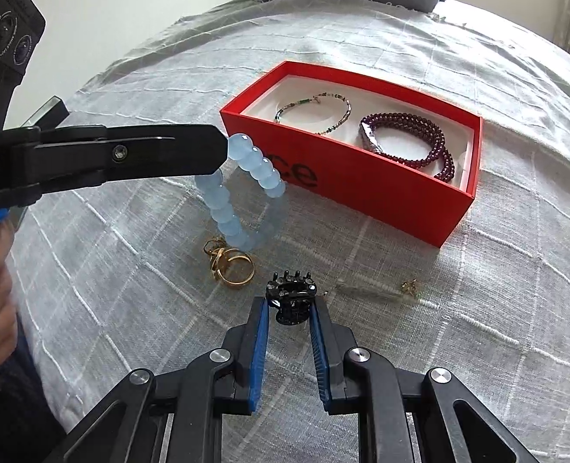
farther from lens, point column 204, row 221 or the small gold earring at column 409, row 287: Point column 204, row 221.
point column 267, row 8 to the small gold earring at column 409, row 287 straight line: 72cm.
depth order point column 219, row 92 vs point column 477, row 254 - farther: Point column 219, row 92.
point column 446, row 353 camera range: 13cm.
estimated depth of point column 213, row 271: 18cm.
